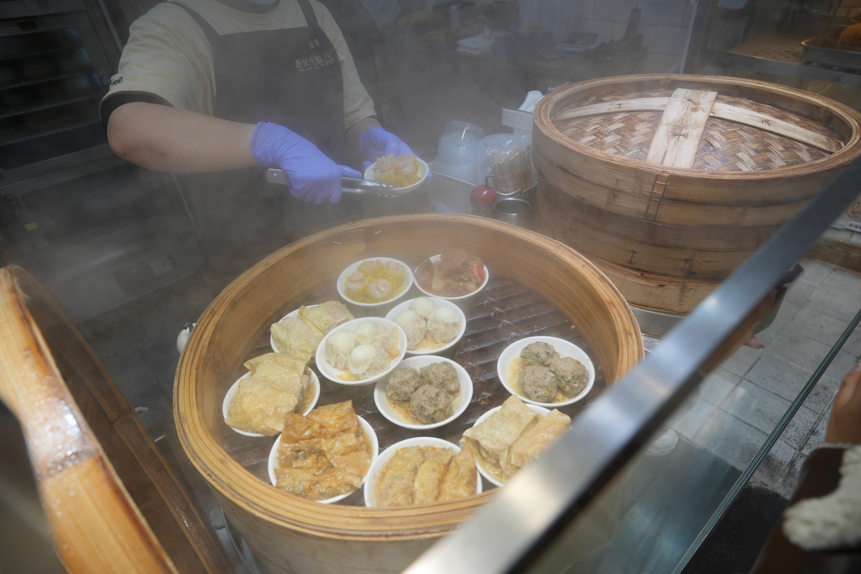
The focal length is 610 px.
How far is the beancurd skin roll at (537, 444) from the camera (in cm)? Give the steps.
Edge pixels: (504, 476), (568, 416)
Actual size ≈ 9.1 cm
Apparent size = √((568 − 504)² + (476 − 416)²) = 88 px
Depth = focal length × actual size / apparent size = 610 × 9.1 / 88 = 63.1 cm
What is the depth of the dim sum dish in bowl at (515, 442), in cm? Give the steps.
Edge pixels: (484, 469), (560, 411)
Actual size ≈ 10.0 cm
Apparent size = √((560 − 484)² + (469 − 411)²) = 96 px
Depth = focal length × actual size / apparent size = 610 × 10.0 / 96 = 63.5 cm
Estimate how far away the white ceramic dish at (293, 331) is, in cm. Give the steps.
Edge pixels: (270, 333), (322, 333)
Actual size ≈ 6.8 cm
Apparent size = 322 − 270 = 52 px
Depth = focal length × actual size / apparent size = 610 × 6.8 / 52 = 79.8 cm
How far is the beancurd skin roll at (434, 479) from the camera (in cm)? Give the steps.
Edge pixels: (441, 448), (421, 504)
Actual size ≈ 6.1 cm
Apparent size = √((441 − 421)² + (504 − 448)²) = 59 px
Depth = focal length × actual size / apparent size = 610 × 6.1 / 59 = 63.1 cm
